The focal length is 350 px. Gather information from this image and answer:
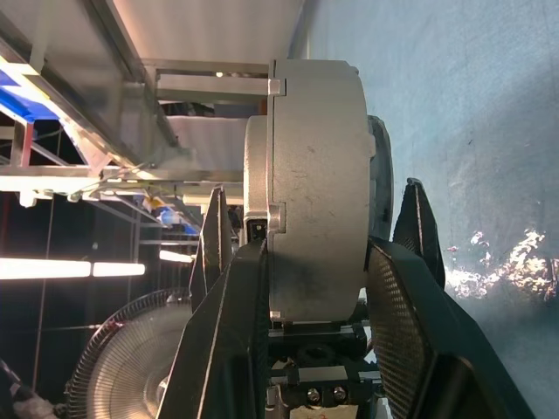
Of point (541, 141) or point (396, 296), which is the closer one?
point (396, 296)

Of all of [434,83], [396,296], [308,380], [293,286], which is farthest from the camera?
[434,83]

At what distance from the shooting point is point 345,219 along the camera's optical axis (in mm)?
88

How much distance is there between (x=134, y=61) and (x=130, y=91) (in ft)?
0.252

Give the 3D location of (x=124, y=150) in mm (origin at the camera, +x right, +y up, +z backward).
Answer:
(-374, 144, -850)

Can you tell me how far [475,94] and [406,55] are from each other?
0.103 m

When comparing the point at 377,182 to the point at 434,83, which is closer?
the point at 377,182

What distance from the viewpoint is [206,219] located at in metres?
0.112

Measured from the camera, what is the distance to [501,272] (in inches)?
6.36

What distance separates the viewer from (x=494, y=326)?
16.4 centimetres

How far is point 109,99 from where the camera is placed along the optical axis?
0.778m

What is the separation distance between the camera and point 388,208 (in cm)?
10.9

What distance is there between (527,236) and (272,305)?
123 millimetres

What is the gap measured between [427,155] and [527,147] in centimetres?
8.2

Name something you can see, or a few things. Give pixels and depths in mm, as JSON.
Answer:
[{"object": "motor housing", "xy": [315, 192], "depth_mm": 88}]

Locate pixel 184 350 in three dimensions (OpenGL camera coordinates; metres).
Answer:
(-0.016, -0.025, -0.062)

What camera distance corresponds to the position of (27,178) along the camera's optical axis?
2.771 feet

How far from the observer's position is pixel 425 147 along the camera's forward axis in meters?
0.234
